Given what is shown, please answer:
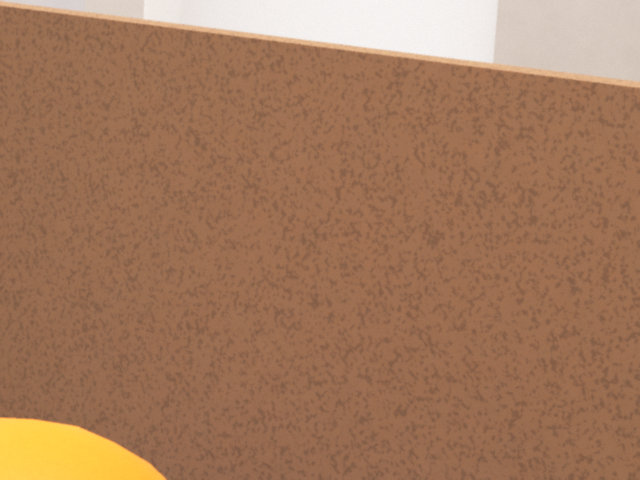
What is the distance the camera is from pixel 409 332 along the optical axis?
0.304m

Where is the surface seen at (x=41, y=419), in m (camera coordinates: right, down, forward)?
(-0.057, 0.036, 0.371)

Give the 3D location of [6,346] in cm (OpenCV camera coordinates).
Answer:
(-6.5, 2.2, 37.7)

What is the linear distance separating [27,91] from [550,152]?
0.413 ft

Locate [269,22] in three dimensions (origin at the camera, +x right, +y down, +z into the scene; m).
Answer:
(-0.012, -0.050, 0.417)

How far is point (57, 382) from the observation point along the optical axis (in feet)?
1.203

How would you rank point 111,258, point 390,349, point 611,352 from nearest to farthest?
1. point 611,352
2. point 390,349
3. point 111,258

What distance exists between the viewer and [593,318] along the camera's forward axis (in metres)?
0.280

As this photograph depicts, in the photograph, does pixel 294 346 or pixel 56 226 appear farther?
pixel 56 226

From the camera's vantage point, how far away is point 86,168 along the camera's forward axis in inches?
13.97

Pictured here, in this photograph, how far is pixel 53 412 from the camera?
0.368 metres

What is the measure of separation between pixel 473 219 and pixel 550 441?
37 millimetres

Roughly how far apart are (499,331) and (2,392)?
0.130m

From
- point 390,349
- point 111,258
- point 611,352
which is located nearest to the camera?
point 611,352

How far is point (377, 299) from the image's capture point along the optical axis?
0.308 meters

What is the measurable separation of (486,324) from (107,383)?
9.4 cm

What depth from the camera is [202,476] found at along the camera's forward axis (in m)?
0.341

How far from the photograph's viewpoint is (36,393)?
372 millimetres

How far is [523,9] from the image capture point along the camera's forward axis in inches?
139.89

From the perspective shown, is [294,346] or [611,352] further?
[294,346]

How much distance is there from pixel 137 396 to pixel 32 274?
0.122ft

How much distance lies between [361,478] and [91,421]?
7.0cm
